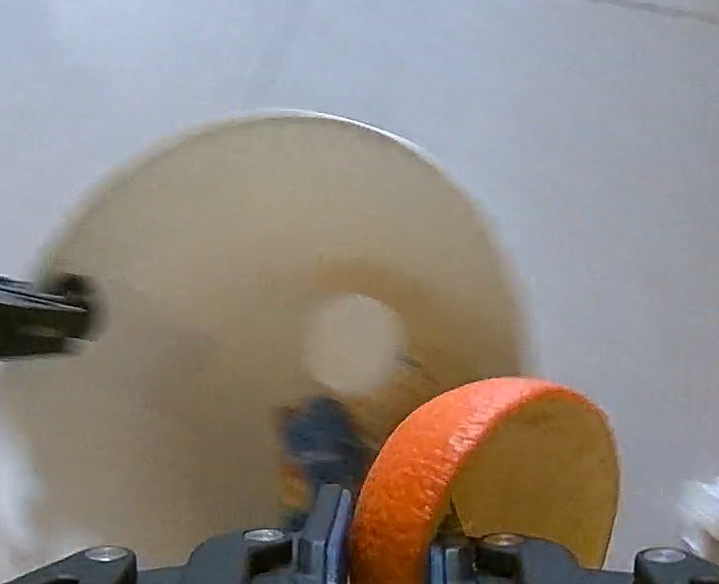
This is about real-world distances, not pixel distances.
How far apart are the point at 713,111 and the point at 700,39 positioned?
0.074 meters

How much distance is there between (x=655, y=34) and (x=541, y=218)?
201mm

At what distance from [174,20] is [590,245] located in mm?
473

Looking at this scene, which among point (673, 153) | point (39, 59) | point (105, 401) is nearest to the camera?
point (105, 401)

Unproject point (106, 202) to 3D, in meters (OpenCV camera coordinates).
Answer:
(-0.124, -0.045, 0.336)

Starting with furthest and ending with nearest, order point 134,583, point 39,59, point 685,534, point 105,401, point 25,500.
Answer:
point 39,59
point 685,534
point 105,401
point 25,500
point 134,583

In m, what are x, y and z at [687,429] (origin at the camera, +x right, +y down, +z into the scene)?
(0.217, 0.090, 0.435)

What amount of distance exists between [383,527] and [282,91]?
54.9 cm

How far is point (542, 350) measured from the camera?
18.89 inches

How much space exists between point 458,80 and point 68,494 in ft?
1.417

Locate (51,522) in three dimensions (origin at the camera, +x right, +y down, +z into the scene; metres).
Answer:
(-0.140, 0.101, 0.290)

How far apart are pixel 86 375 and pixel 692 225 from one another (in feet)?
1.349

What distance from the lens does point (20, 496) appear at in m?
0.279

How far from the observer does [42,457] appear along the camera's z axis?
0.301 metres

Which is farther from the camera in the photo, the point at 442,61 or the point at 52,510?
the point at 442,61

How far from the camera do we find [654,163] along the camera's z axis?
1.649 feet

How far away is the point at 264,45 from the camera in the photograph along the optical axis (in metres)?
0.636

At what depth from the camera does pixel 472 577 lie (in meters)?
0.097

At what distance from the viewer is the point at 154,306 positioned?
368 mm

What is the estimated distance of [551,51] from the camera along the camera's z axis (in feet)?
1.825

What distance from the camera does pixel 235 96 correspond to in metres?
0.623

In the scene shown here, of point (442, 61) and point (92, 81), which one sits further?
point (92, 81)

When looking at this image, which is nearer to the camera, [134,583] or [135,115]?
[134,583]
